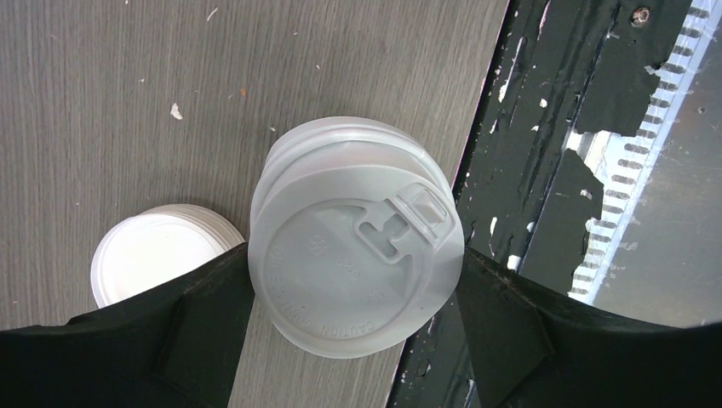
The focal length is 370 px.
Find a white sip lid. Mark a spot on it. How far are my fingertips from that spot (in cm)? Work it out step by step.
Where the fingertips would meet: pixel (354, 250), depth ≈ 14.9 cm
White sip lid: pixel (357, 241), depth ≈ 12.2 cm
Ahead = object depth − fingertip depth = 12.2 − 14.9 = -2.7 cm
Right of the fingertips ≈ 0.1 cm
Down from the fingertips ≈ -0.6 cm
Distance = √(ahead² + right² + down²) = √((-2.7)² + 0.1² + (-0.6)²) = 2.8 cm
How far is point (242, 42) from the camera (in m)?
0.23
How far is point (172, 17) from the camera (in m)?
0.22
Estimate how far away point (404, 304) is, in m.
0.13
